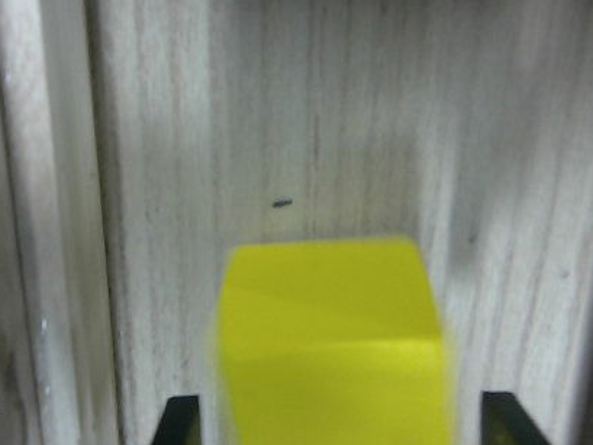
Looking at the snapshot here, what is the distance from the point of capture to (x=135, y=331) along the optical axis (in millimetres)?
193

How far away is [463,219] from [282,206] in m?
0.051

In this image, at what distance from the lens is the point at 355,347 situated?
14.5 cm

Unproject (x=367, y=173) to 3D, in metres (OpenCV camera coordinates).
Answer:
(0.019, -0.013, 0.180)

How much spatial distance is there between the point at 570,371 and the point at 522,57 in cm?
10.4

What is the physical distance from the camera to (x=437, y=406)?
15.3 centimetres

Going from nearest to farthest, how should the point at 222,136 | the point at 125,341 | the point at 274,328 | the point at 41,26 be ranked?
the point at 41,26 → the point at 274,328 → the point at 222,136 → the point at 125,341

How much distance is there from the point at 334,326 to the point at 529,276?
0.253 ft

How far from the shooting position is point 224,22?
0.524 feet

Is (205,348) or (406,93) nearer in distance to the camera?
(406,93)

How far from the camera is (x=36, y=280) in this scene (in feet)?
0.469

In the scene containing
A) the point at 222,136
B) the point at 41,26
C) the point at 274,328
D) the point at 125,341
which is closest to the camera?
the point at 41,26

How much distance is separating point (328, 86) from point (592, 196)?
0.269 ft

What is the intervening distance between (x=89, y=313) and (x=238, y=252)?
0.133 ft

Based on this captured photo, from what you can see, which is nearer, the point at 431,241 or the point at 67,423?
the point at 67,423

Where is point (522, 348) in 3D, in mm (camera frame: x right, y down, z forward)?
(69, 38, 210)

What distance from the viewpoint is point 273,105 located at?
170 mm

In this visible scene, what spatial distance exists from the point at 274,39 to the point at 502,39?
57 millimetres

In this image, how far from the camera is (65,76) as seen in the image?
141mm

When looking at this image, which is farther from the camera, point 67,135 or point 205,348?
point 205,348

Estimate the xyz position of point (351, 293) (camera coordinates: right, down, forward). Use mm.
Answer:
(13, 17, 162)

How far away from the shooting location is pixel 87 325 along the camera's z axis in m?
0.167

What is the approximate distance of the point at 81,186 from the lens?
15.7cm
